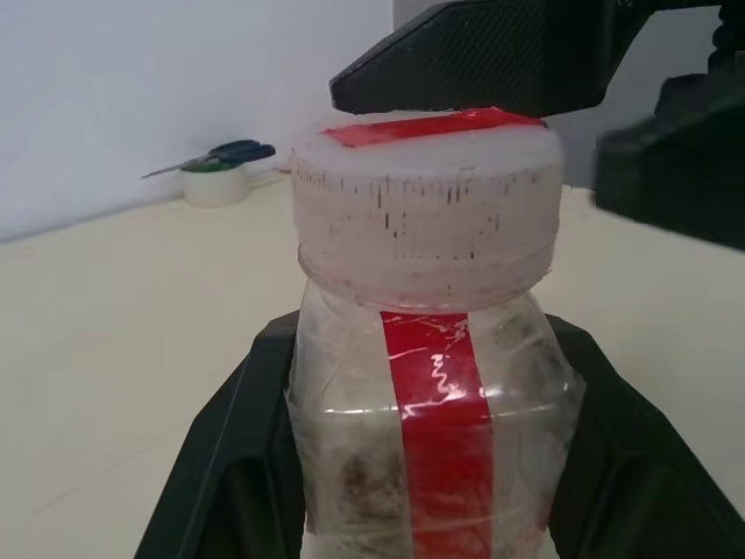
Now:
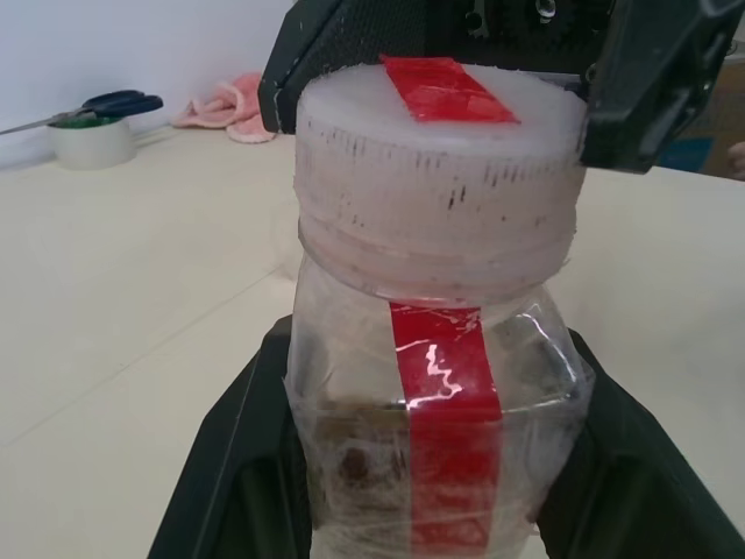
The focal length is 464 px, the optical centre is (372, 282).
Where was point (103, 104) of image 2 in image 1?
[225, 151]
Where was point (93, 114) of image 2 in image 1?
[217, 160]
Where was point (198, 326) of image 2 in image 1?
hidden
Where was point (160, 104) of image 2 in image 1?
[272, 152]
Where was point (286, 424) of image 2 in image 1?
on the gripper
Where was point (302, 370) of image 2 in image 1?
on the gripper
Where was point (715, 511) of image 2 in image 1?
on the gripper
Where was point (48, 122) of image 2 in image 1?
[181, 167]
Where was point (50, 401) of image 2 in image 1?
[180, 404]
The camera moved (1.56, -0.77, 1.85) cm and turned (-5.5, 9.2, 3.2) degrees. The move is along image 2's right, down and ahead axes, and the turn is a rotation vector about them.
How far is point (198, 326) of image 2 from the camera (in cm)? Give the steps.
Match in image 1: hidden, so can't triangulate
Depth ≈ 29.8 cm
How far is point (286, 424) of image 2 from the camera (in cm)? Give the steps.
Match in image 1: it moves with the camera, so can't triangulate
Depth ≈ 6.1 cm
